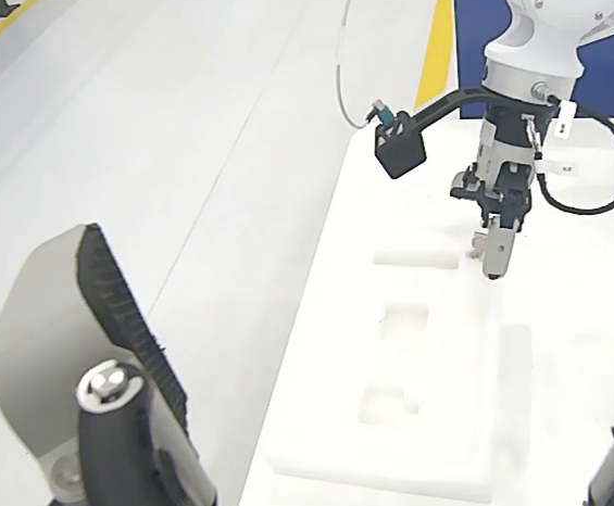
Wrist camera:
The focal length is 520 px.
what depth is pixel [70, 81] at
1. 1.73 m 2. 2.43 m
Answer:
2.
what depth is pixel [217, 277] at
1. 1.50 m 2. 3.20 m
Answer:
1.
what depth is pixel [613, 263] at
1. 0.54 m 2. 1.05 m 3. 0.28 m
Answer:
1.
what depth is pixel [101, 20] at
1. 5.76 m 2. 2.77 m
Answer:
2.
